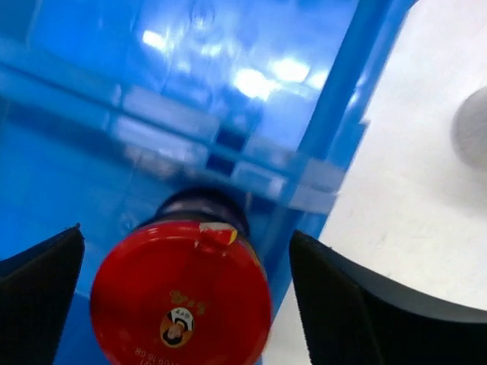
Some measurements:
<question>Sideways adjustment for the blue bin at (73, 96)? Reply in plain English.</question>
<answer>Just about 4.6 cm left.</answer>
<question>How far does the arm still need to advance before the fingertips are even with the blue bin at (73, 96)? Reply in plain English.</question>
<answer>That'd be 4.4 cm.</answer>
